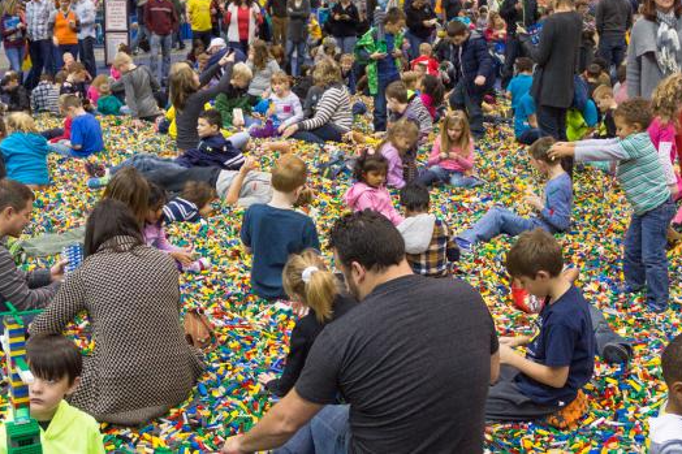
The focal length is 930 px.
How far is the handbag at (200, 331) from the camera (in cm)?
568.4
